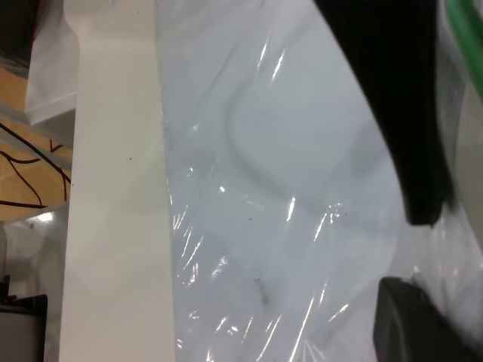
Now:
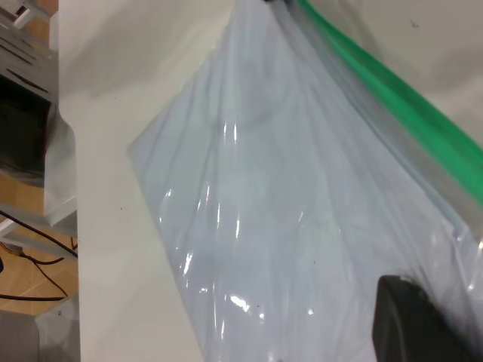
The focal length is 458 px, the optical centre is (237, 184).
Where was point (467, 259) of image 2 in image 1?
out of view
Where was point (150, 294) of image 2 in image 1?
[157, 275]
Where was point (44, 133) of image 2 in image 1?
[35, 18]
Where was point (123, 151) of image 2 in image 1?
[143, 86]
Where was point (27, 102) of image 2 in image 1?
out of view
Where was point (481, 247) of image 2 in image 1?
out of view
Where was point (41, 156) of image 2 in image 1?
[28, 43]
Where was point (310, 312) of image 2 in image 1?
out of view
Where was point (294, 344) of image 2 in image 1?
out of view
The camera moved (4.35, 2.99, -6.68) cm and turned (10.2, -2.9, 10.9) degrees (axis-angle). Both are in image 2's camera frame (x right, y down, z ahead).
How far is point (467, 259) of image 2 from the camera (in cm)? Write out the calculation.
Same point in image 1: out of view, so can't triangulate
Depth ≈ 20.3 cm
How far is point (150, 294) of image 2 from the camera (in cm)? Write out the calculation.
Same point in image 1: (157, 275)
Lens distortion: small
Corrected for the turn = (157, 275) rotated by (-10.2, 2.9, -10.9) degrees = (204, 375)
Disparity in y = 375 - 294 = 81 px
Pixels from centre = 375 - 184 = 191 px
Depth = (focal length * move down - pixels from centre * move ahead) / disparity = (458 * 2.99 - 191 * (-6.68)) / 81 = (1369.42 - (-1275.88)) / 81 = 2645.3 / 81 = 32.7 cm
